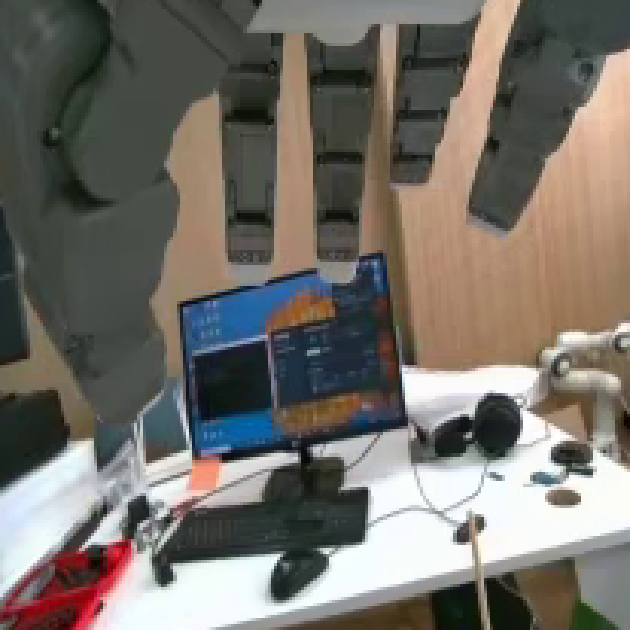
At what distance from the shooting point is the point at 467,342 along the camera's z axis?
8.308ft

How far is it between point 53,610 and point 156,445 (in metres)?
1.55

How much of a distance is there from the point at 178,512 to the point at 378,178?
6.919 feet

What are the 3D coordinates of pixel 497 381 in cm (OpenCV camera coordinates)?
(48.0, 13.3, 108.7)

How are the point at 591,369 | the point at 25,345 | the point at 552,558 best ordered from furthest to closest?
1. the point at 591,369
2. the point at 25,345
3. the point at 552,558

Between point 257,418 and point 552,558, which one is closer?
point 552,558

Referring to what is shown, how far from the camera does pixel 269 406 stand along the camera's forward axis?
103.7 cm

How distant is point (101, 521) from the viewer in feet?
3.90

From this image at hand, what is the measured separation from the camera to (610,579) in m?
0.67

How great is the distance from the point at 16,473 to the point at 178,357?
1.69 metres

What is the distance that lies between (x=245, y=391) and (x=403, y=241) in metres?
1.71

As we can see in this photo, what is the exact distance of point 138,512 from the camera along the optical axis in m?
1.02

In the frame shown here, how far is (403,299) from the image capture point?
8.697ft

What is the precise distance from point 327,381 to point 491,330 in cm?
185.1

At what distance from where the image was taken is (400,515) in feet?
2.68

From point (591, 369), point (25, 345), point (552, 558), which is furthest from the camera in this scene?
point (591, 369)

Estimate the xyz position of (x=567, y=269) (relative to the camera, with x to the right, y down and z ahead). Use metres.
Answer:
(1.583, -0.216, 2.589)

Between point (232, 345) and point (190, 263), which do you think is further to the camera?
point (190, 263)

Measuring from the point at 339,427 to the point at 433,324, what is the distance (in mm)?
1671

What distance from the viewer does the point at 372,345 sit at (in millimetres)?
1002

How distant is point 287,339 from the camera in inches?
40.93

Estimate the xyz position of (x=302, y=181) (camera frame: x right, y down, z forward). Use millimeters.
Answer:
(-79, -656, 2729)

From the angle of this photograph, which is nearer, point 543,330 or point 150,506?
point 150,506
